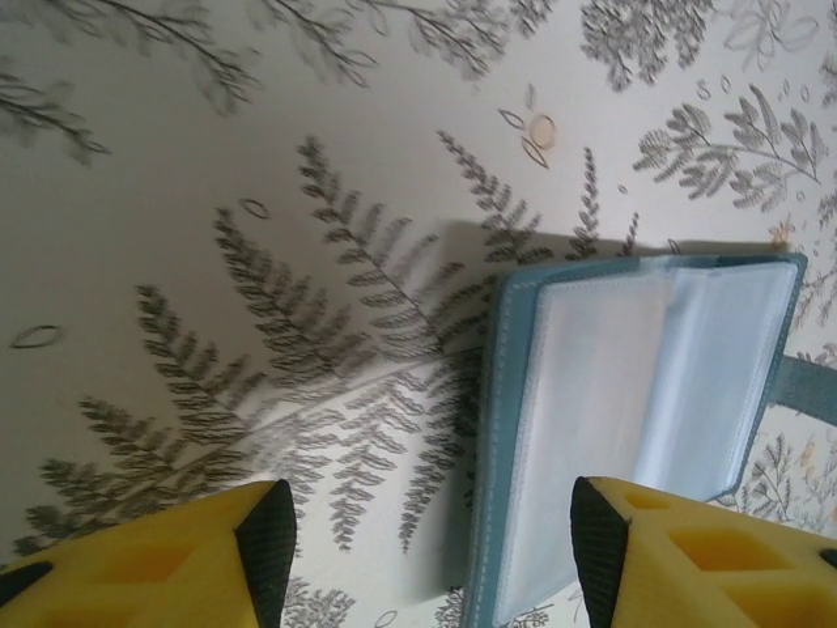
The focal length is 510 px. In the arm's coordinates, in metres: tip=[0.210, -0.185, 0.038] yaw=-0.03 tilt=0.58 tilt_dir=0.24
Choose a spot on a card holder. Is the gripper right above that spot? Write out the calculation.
Card holder: pixel (632, 369)
Going straight down, the gripper lands at: (367, 436)
Gap right in the image ≈ 0.079 m
Gap up in the image ≈ 0.000 m
Image right, in the arm's axes = (cos(yaw), sin(yaw)) = (cos(-0.03), sin(-0.03)) = (1.000, -0.030)
Image up, in the arm's axes = (-sin(yaw), cos(yaw)) = (0.030, 1.000)
Move = gap right * image right + gap up * image up = 0.079 * (1.000, -0.030) + 0.000 * (0.030, 1.000) = (0.079, -0.002) m
New position = tip + move = (0.210, -0.185) + (0.079, -0.002) = (0.289, -0.187) m
Length of the move = sqrt(0.079^2 + (-0.002)^2) = 0.079 m
Lined up (within 0.02 m)? 0.079 >= 0.02, so no
